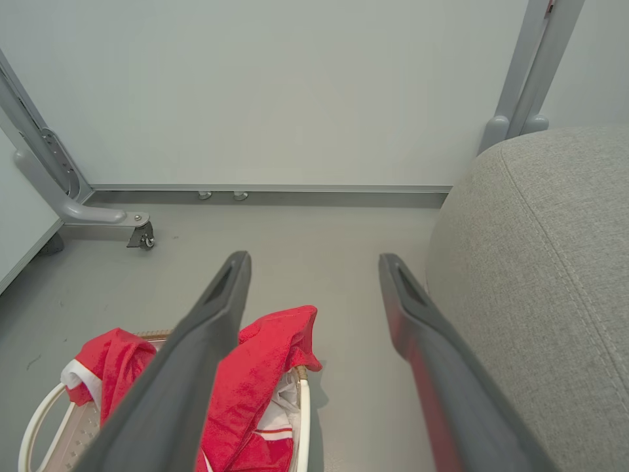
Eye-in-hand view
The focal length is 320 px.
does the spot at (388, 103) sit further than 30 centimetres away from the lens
yes
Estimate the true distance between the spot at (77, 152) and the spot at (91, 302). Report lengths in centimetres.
approx. 37 centimetres
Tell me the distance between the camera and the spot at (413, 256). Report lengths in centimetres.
approx. 67 centimetres
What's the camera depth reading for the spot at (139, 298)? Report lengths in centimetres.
approx. 62 centimetres
